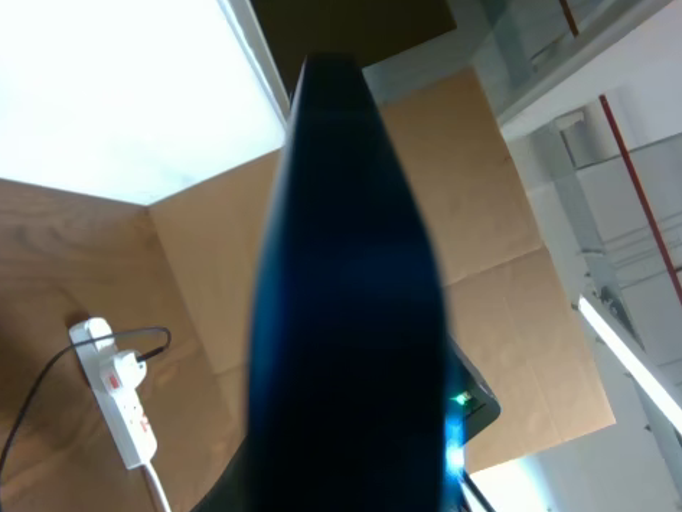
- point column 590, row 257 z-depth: 3.313 meters
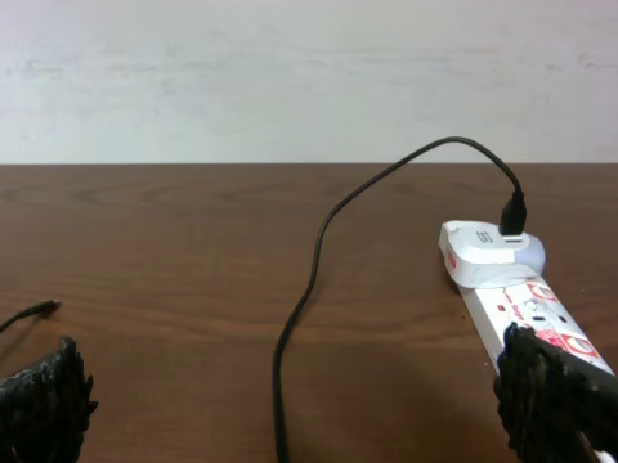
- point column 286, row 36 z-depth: 0.532 meters
